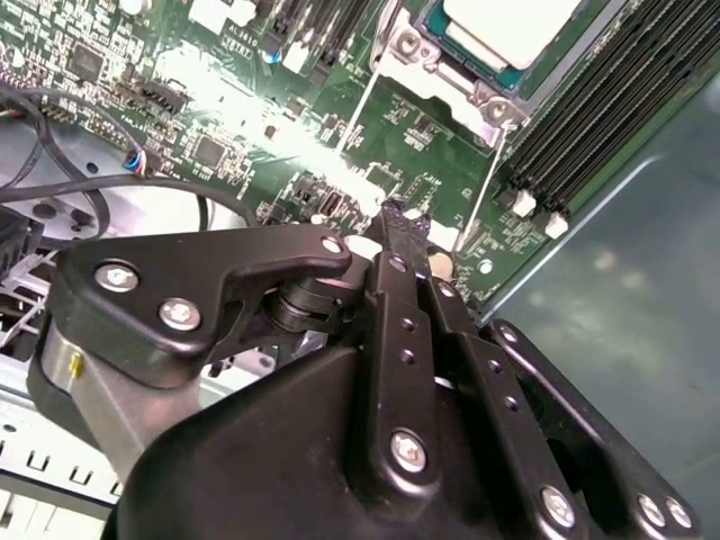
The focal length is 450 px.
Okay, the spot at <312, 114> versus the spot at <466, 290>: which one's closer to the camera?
The spot at <312, 114>.
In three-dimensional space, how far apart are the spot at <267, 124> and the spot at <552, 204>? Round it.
~5 inches.
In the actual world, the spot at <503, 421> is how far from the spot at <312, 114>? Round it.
~6 inches.
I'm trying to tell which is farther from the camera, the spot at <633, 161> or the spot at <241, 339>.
The spot at <633, 161>.
